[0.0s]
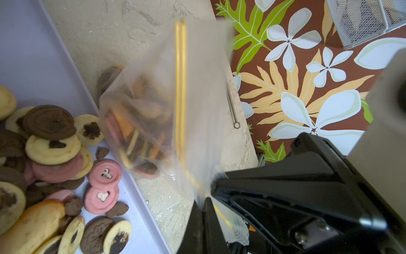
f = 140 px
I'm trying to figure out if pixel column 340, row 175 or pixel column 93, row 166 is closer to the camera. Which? Pixel column 340, row 175.
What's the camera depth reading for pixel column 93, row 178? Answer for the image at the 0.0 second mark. 140 mm.
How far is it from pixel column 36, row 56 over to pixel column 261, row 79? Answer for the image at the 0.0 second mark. 532 mm.
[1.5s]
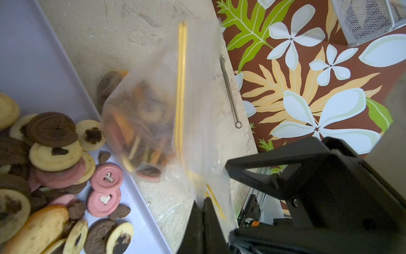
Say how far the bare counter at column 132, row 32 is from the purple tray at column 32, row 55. 122 mm.
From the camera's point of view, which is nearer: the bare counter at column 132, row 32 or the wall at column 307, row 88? The bare counter.
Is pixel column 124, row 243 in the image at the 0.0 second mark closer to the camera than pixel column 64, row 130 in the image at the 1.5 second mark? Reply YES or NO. NO.
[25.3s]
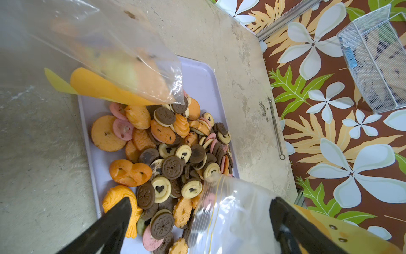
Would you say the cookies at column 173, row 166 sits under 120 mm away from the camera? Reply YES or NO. NO.
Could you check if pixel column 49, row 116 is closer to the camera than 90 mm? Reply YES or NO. NO.
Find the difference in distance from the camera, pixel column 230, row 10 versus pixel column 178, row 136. 321 mm.
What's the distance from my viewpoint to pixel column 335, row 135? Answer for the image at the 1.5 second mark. 437 mm.
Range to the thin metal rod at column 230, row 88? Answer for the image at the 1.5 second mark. 423 mm.
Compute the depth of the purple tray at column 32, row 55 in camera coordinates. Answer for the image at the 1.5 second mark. 132 mm.
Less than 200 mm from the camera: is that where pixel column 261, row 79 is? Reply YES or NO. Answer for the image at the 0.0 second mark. NO.
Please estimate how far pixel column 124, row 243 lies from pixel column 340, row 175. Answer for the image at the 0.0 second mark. 208 mm.
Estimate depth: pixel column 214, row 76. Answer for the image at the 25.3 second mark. 353 mm.
